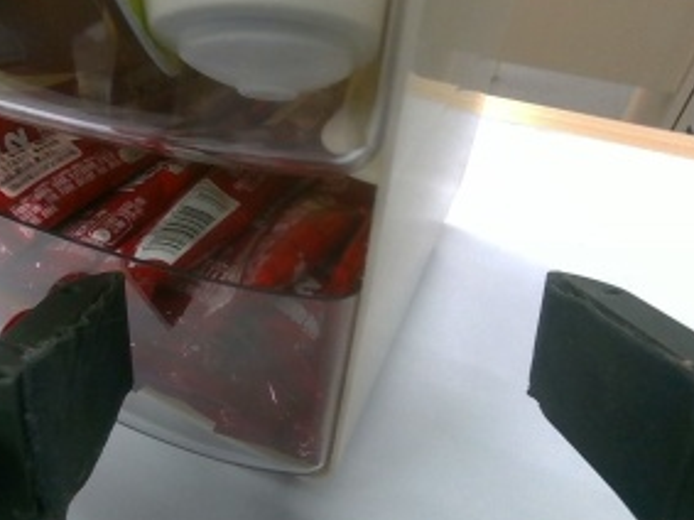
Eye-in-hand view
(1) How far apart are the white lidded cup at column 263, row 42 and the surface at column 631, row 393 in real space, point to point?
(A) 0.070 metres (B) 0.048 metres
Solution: A
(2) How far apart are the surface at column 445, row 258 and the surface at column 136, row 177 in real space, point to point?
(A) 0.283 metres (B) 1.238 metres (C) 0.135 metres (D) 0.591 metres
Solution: C
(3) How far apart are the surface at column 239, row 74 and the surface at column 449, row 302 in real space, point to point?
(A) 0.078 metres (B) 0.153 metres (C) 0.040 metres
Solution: B
